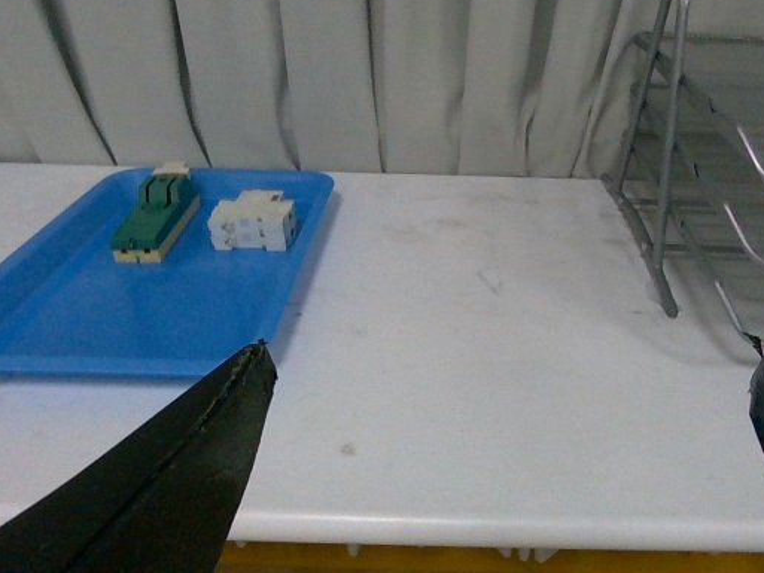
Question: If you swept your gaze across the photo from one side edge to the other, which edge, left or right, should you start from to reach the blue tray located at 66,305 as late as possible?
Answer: right

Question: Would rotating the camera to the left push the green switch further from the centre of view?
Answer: no

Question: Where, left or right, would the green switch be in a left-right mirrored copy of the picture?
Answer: right

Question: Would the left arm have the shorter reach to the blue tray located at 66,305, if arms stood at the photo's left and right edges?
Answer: yes

